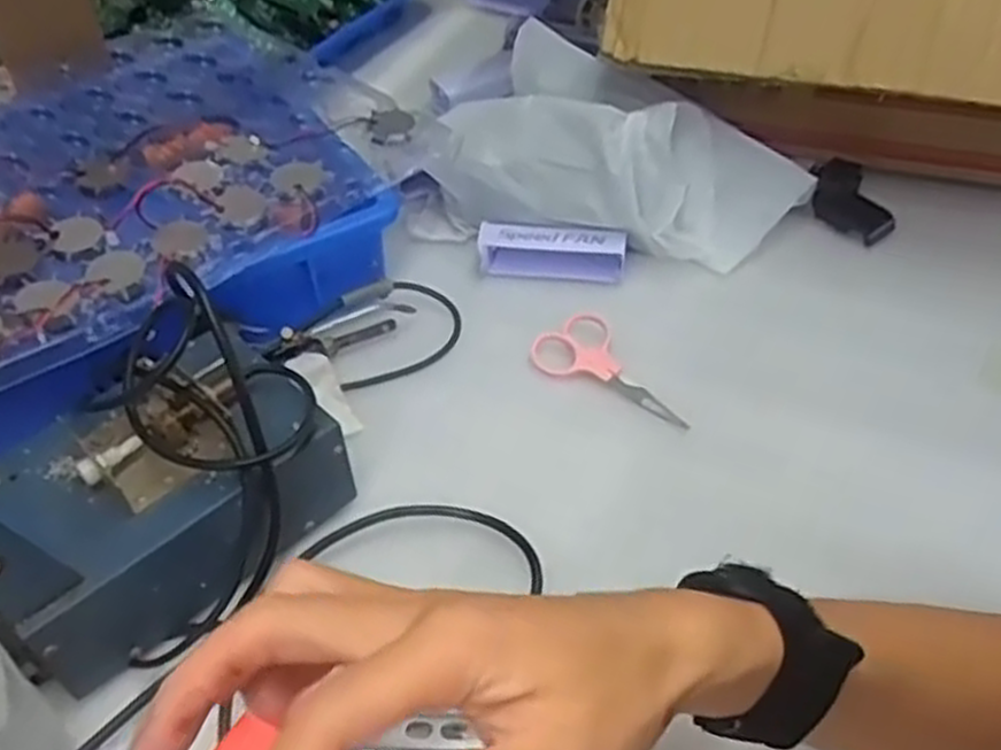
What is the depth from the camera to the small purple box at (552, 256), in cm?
63.6
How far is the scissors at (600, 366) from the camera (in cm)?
57.4
